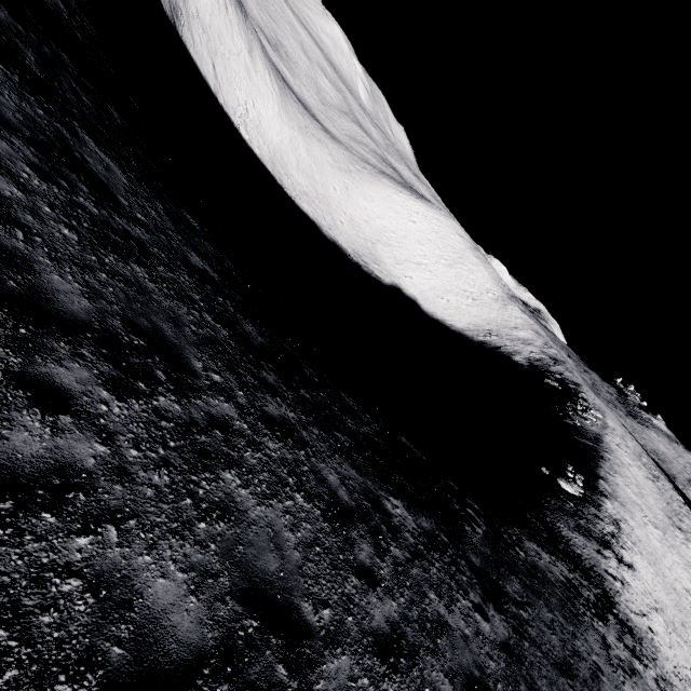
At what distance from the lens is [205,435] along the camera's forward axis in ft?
17.2

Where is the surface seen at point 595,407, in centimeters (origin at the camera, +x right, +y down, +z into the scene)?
(4189, 1041, 5791)

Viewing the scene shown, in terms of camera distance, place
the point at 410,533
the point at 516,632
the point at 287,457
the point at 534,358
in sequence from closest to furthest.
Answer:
1. the point at 287,457
2. the point at 410,533
3. the point at 516,632
4. the point at 534,358

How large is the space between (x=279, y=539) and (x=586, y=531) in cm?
3069

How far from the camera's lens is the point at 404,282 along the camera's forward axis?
74.6 meters

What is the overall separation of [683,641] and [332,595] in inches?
1620

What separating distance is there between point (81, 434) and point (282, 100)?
7877 centimetres

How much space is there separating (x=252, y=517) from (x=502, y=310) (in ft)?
261

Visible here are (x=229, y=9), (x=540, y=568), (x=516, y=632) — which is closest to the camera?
(x=516, y=632)

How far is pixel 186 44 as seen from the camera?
136 feet

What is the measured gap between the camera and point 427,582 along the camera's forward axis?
7.93 m

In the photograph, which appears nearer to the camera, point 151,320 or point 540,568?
point 151,320

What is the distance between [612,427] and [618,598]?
142 ft

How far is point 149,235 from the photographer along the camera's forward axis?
7316 mm

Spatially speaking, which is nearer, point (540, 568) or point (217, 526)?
point (217, 526)

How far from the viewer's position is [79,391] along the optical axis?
4051 mm

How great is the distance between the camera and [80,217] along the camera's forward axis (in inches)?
230

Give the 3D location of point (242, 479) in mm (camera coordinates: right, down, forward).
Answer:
(-1584, 2065, 5309)

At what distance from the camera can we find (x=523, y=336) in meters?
70.6

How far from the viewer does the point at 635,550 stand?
31.6 meters

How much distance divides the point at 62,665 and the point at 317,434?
5.62m

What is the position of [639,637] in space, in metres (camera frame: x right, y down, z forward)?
(17.19, 17.06, 20.19)
